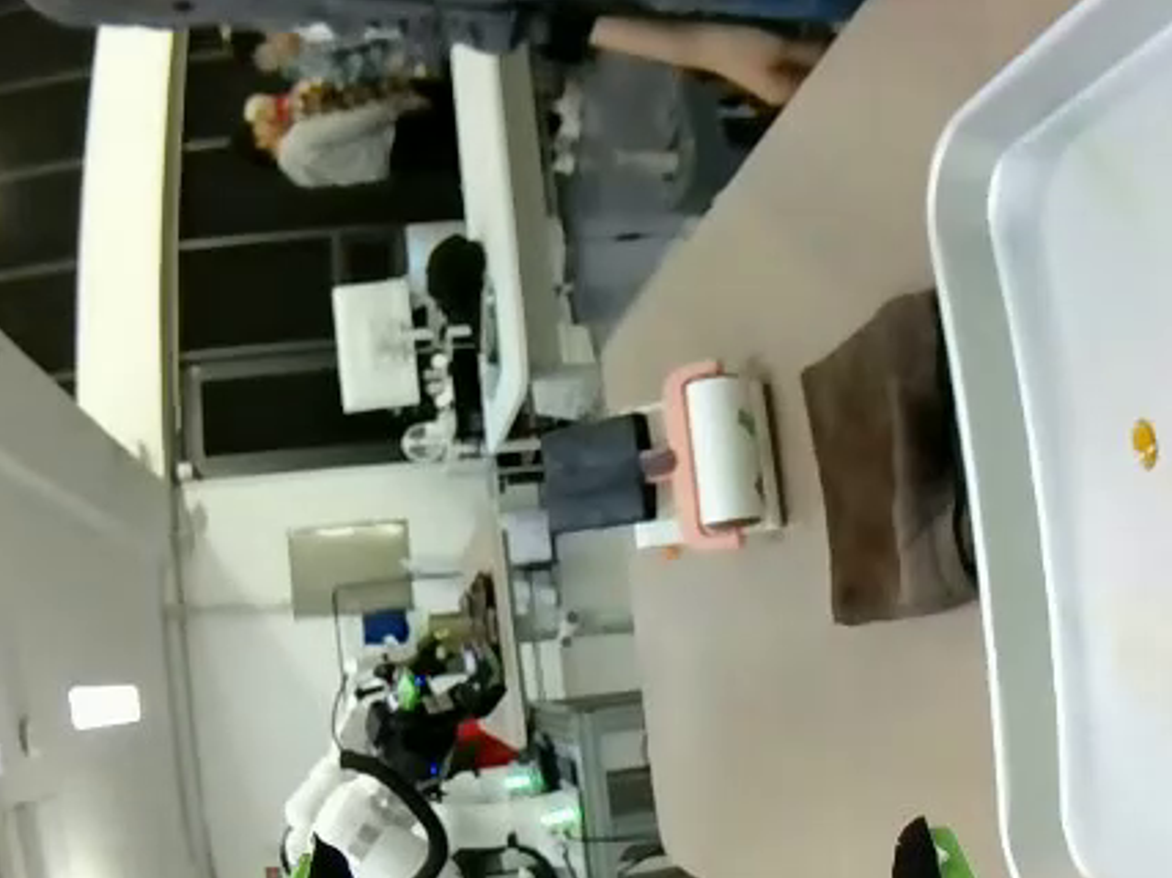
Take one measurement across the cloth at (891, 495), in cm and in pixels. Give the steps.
Real span: about 16.4 cm
Opposite edges: (869, 321), (906, 615)
Span in the image = sqrt((906 - 869)^2 + (615 - 321)^2) = 296 px
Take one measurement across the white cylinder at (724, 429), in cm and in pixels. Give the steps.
Real span: about 10.5 cm
Opposite edges: (720, 377), (733, 524)
Span in the image = sqrt((733 - 720)^2 + (524 - 377)^2) = 148 px
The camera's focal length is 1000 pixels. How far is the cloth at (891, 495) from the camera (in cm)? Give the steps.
Depth = focal length * real span / span in the image = 1000 * 16.4 / 296 = 55.4 cm
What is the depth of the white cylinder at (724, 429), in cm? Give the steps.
Depth = focal length * real span / span in the image = 1000 * 10.5 / 148 = 70.9 cm
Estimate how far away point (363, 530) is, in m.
6.49
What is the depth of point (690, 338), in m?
0.88
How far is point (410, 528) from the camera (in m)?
6.53
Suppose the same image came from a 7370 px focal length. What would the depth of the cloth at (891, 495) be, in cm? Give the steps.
Depth = focal length * real span / span in the image = 7370 * 16.4 / 296 = 408.3 cm
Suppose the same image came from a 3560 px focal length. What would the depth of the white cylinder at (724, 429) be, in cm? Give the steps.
Depth = focal length * real span / span in the image = 3560 * 10.5 / 148 = 252.6 cm
